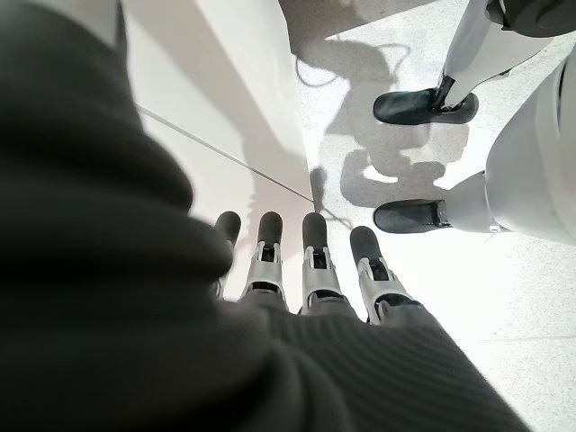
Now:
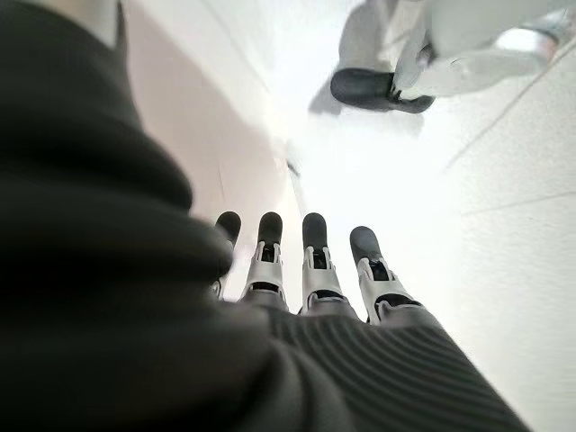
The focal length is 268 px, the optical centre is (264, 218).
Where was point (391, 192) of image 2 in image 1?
[432, 299]
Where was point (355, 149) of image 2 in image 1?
[395, 251]
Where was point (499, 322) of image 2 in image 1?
out of view
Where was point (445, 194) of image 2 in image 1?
[491, 310]
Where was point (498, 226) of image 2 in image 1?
[551, 353]
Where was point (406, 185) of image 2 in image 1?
[448, 295]
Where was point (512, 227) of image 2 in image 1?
[567, 355]
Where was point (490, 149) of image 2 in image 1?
[540, 269]
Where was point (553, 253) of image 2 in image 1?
out of view
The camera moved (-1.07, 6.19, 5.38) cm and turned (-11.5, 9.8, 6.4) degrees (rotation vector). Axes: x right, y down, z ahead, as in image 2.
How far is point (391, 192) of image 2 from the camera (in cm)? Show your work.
In image 1: (432, 299)
Lens distortion: small
Without the rotation = (432, 299) rotated by (11.5, -9.8, -6.4) degrees = (374, 224)
Shift in y = 224 − 192 = 32 px
Pixels from centre = 224 − 218 = 6 px
Depth = (focal length × move down − pixels from centre × move ahead) / shift = (268 × 6.19 − 6 × 5.38) / 32 = (1658.92 − 32.28) / 32 = 1626.64 / 32 = 50.8 cm
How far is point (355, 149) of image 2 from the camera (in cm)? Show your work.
In image 1: (395, 251)
Lens distortion: small
Without the rotation = (395, 251) rotated by (11.5, -9.8, -6.4) degrees = (342, 185)
Shift in y = 185 − 149 = 36 px
Pixels from centre = 185 − 218 = -33 px
Depth = (focal length × move down − pixels from centre × move ahead) / shift = (268 × 6.19 − (-33) × 5.38) / 36 = (1658.92 − (-177.54)) / 36 = 1836.46 / 36 = 51.0 cm
